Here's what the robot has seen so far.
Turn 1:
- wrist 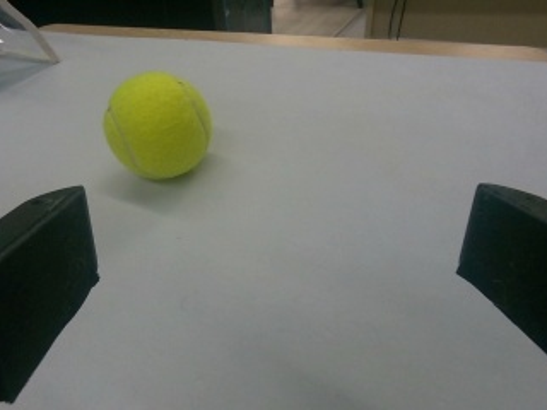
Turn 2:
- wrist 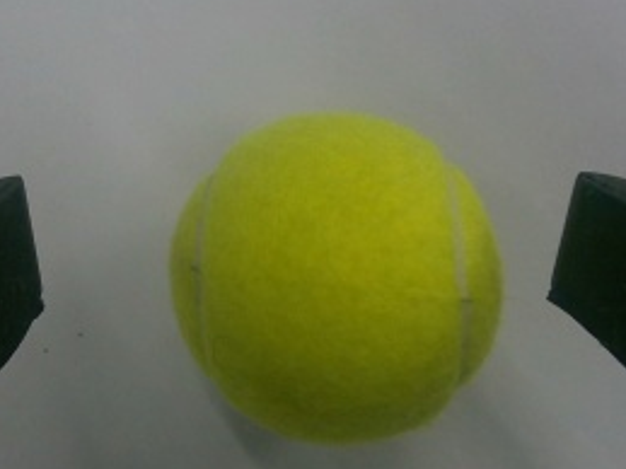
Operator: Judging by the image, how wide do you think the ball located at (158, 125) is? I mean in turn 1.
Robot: 0.064 m.
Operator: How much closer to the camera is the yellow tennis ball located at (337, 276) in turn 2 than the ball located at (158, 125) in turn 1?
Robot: 0.128 m.
